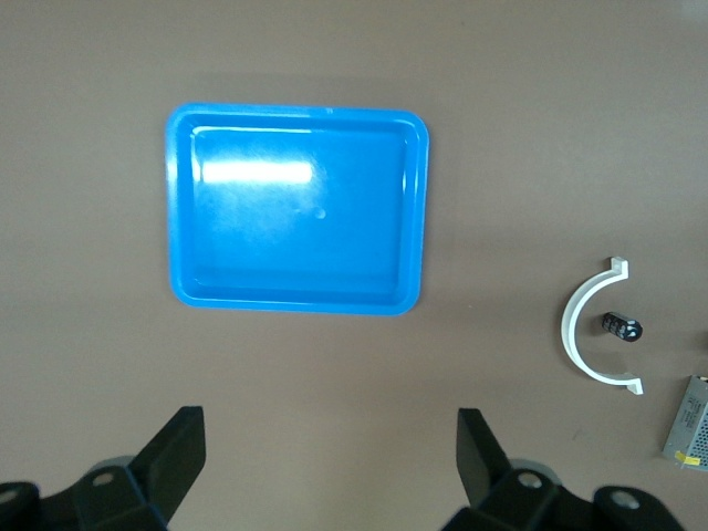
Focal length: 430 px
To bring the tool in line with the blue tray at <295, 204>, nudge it left.
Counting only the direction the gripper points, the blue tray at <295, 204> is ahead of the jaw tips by 426 mm.
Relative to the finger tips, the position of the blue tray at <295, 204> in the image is higher.
